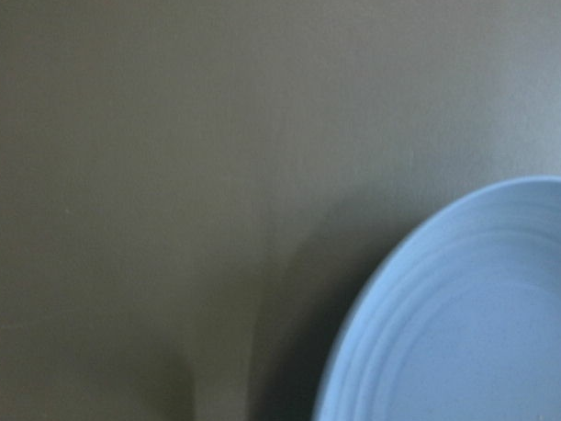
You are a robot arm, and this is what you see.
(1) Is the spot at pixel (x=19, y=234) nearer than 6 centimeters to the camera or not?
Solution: No
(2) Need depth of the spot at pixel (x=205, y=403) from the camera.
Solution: Around 15.8 centimeters
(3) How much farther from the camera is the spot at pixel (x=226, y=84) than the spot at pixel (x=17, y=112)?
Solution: Around 2.4 centimeters
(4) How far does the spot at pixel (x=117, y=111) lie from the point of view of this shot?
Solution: Around 15.8 centimeters
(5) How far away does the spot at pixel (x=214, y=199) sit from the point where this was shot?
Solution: Around 16.6 centimeters
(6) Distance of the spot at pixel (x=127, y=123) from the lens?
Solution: Around 15.9 centimeters
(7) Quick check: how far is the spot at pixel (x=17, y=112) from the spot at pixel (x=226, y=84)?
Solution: Around 7.5 centimeters
